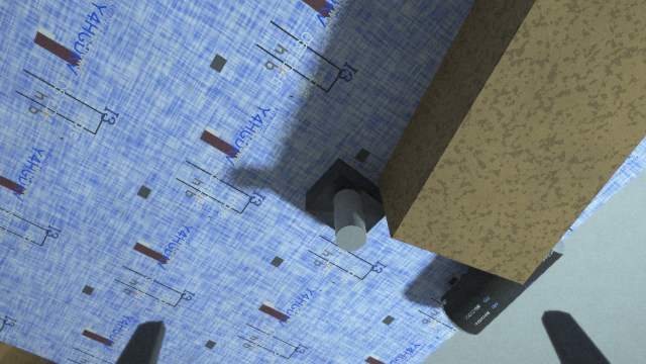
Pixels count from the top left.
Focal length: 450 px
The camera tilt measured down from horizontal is 61°.
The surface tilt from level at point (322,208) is 0°.
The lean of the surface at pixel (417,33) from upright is 90°.
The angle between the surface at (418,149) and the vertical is 0°.
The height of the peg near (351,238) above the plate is 6 centimetres.
